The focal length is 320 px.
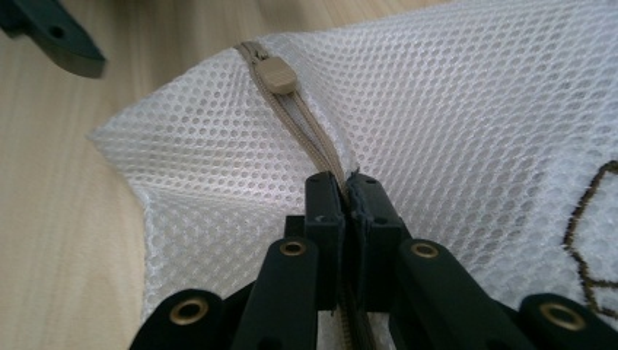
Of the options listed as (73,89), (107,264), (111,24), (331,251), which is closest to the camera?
(331,251)

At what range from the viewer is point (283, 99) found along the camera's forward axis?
0.100m

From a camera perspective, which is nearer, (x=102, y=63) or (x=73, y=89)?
(x=102, y=63)

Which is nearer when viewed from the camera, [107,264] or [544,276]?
[544,276]

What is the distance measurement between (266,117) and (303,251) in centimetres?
5.0

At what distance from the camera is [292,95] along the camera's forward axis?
99mm

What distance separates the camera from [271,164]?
0.330 feet

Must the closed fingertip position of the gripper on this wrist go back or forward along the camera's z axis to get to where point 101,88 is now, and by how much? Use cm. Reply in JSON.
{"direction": "forward", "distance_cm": 4.1}

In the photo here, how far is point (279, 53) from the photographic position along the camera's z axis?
109mm

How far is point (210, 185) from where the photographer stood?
0.335 ft

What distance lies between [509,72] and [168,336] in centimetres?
13.0

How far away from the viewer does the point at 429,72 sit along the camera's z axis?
4.64 inches

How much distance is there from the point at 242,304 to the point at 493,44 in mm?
123

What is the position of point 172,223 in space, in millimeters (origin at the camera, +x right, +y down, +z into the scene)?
(-40, 14, 93)

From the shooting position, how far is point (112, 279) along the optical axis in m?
0.112

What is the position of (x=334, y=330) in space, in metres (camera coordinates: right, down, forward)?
(0.007, 0.040, 0.080)

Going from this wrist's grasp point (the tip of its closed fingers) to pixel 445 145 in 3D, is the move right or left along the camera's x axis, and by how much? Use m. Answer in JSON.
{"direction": "right", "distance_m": 0.036}

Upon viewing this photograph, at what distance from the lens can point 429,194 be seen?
0.099 m

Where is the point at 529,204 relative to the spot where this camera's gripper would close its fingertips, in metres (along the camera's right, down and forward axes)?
(0.071, 0.004, 0.001)

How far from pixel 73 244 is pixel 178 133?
0.208 feet

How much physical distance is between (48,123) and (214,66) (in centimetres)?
9.9

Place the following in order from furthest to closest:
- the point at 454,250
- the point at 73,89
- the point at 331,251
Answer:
1. the point at 73,89
2. the point at 454,250
3. the point at 331,251

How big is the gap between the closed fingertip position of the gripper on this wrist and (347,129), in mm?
24

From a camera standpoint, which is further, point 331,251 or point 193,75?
point 193,75

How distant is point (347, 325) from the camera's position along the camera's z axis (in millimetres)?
80

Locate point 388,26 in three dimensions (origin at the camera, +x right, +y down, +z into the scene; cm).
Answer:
(3.4, -6.2, 13.3)
